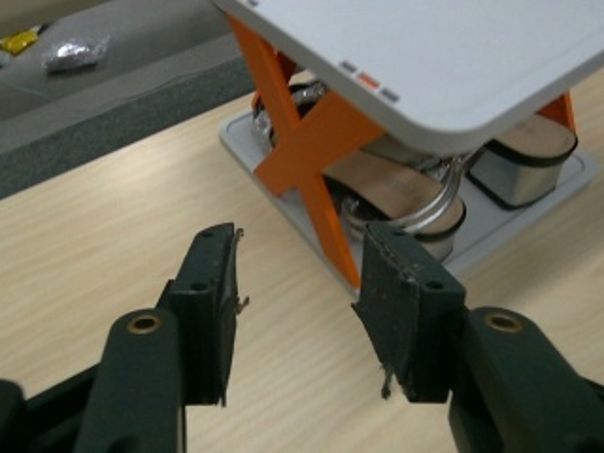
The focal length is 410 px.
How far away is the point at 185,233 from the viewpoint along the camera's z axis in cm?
34.8

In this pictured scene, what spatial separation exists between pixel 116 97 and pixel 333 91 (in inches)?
63.63

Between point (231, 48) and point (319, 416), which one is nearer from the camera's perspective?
point (319, 416)

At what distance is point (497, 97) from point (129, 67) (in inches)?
72.03

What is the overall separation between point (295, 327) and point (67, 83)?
1.830 metres

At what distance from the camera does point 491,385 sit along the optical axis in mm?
60

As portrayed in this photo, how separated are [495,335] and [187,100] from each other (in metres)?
1.597

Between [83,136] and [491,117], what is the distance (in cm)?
158.0

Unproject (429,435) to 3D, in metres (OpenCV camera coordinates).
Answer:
(0.076, 0.126, 0.253)

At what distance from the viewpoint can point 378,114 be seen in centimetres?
18.2

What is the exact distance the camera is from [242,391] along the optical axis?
0.270 meters

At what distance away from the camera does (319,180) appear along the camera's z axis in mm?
272

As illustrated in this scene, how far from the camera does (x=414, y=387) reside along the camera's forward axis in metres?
0.079

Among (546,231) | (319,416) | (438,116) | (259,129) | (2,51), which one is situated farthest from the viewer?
(2,51)

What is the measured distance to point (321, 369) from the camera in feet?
0.909

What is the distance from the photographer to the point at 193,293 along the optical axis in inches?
2.79

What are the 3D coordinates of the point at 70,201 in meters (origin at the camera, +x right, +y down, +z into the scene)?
(-0.226, -0.025, 0.379)

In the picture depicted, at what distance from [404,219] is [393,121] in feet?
0.277

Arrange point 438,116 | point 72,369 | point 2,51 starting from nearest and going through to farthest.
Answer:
1. point 438,116
2. point 72,369
3. point 2,51

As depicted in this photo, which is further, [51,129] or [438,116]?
[51,129]

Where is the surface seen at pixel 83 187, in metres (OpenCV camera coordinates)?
(-0.217, -0.039, 0.388)

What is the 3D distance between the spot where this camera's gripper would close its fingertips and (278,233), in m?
0.229

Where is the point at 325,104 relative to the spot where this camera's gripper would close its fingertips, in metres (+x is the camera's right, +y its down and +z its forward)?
(0.012, -0.072, 0.110)

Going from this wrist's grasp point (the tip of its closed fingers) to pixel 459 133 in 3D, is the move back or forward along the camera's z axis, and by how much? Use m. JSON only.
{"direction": "forward", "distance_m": 0.052}

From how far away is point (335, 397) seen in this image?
10.49 inches

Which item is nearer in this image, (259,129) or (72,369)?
(72,369)

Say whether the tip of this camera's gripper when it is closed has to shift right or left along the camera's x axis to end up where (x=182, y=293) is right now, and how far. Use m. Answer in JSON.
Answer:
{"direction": "left", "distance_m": 0.022}
